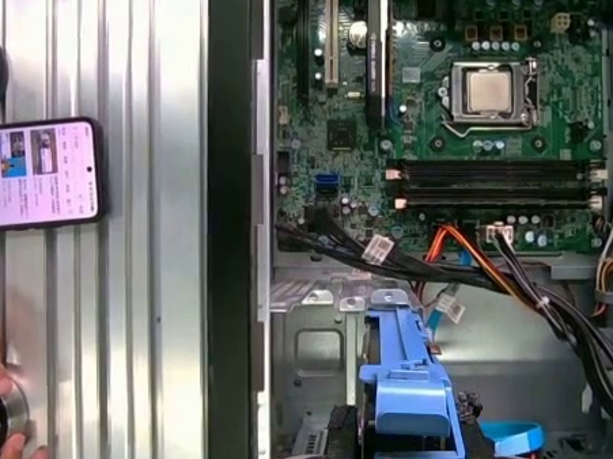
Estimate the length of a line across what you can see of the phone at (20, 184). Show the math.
Real span: about 7.9 cm
Endpoints: (16, 123), (23, 229)
Apparent span = sqrt((23 - 16)^2 + (229 - 123)^2) = 106 px
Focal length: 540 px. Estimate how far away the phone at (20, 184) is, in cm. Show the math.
Depth = focal length * real span / apparent span = 540 * 7.9 / 106 = 40.2 cm
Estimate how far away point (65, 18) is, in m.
0.413
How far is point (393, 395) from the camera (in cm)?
12.8
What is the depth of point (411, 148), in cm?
39.7
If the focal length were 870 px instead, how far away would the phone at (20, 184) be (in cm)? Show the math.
Depth = focal length * real span / apparent span = 870 * 7.9 / 106 = 64.8 cm
